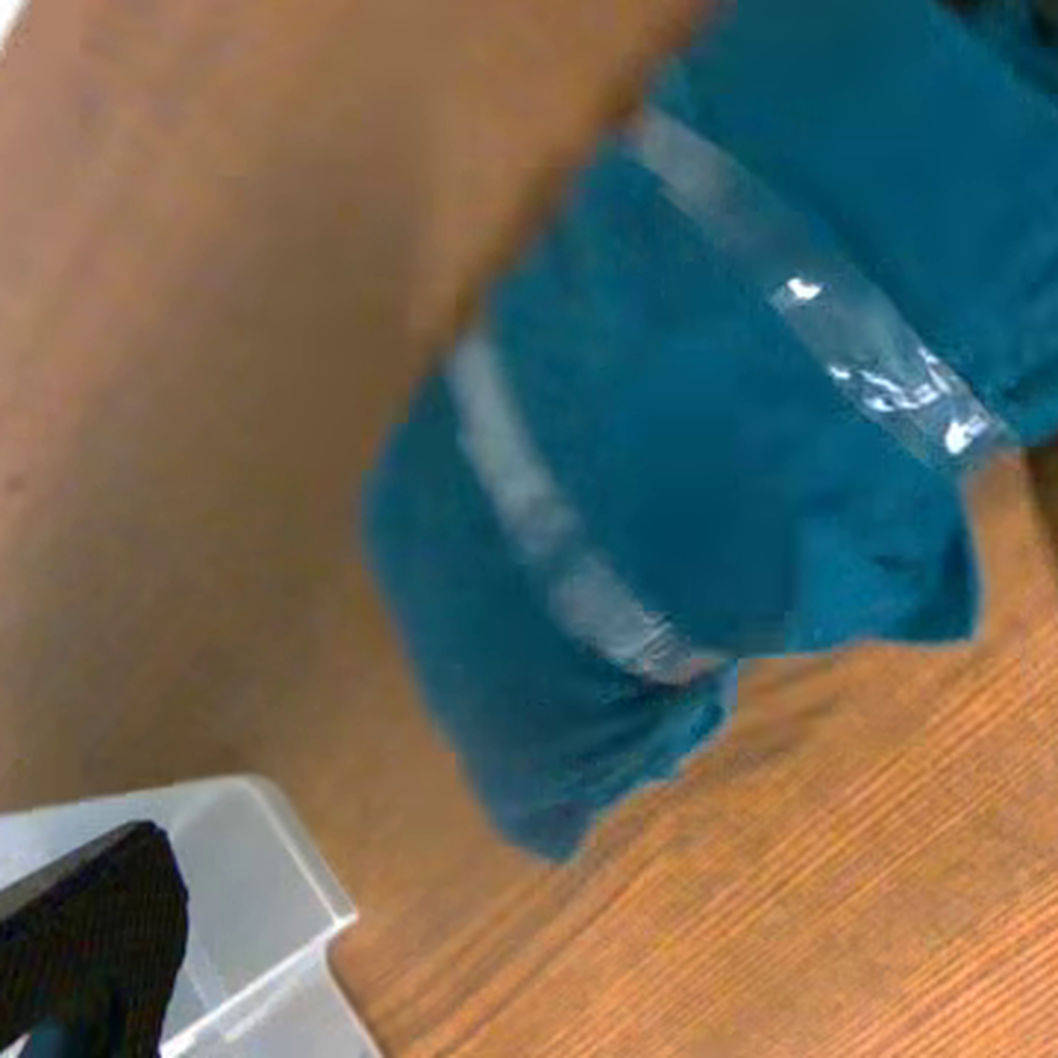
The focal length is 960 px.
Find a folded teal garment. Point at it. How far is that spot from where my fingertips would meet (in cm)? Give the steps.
Where the fingertips would meet: pixel (633, 875), depth ≈ 9.5 cm
Folded teal garment: pixel (777, 442), depth ≈ 19.3 cm
Forward = object depth - fingertip depth = 19.3 - 9.5 = 9.8 cm
Right of the fingertips ≈ 2.9 cm
Down from the fingertips ≈ -5.2 cm
Total distance = sqrt(forward^2 + right^2 + down^2) = sqrt(9.8^2 + 2.9^2 + (-5.2)^2) = 11.5 cm
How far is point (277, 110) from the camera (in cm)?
33.6
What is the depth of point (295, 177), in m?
0.333
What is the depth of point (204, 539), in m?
0.350
